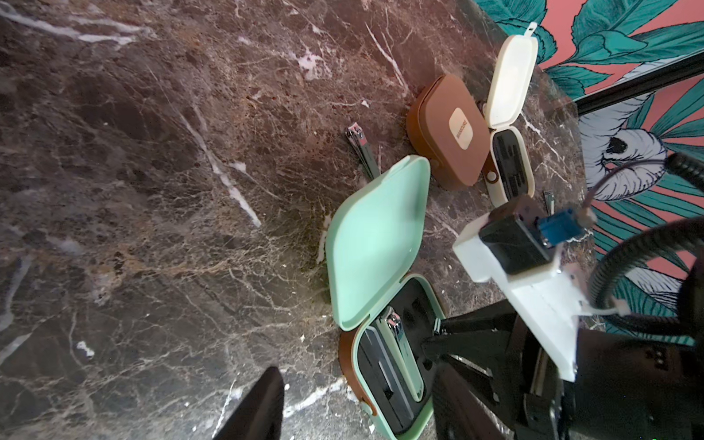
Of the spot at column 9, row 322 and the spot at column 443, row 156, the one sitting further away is the spot at column 443, row 156.
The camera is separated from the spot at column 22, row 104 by 151 millimeters.
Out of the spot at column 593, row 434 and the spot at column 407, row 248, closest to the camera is the spot at column 593, row 434.
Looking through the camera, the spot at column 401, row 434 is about 250 millimeters away.
